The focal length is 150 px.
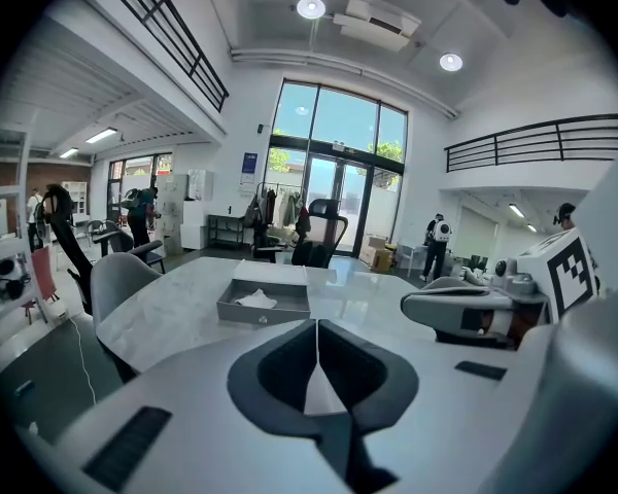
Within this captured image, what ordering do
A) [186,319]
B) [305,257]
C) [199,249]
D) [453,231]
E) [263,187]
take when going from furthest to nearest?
[453,231], [263,187], [199,249], [305,257], [186,319]

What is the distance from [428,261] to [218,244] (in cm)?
453.3

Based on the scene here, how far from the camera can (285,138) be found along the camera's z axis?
319.3 cm

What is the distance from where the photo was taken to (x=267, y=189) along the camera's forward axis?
3.215 meters

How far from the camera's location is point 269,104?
2.793m

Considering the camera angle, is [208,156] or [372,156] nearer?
[208,156]

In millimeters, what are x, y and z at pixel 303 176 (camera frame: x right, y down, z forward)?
(-141, -1661, 3464)

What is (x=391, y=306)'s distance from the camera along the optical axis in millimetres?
527

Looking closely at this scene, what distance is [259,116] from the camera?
2.836 meters

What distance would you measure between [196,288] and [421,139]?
5.316 meters

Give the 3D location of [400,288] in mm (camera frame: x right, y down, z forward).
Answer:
(452, 210, 693)

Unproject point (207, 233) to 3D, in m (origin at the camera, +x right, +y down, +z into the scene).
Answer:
(-2.176, -0.292, 3.019)

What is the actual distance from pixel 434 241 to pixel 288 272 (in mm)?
3378

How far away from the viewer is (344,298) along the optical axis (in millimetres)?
559

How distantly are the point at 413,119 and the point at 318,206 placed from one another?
4416mm

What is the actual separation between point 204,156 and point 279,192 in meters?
1.997

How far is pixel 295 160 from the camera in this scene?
3379mm

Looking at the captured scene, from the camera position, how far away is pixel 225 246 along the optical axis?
10.587ft

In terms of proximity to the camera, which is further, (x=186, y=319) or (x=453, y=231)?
(x=453, y=231)

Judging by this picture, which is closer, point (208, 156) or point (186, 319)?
point (186, 319)

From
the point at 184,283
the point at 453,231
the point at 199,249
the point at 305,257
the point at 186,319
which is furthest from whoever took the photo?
the point at 453,231

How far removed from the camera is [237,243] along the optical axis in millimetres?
3183

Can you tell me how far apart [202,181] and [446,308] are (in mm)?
3800
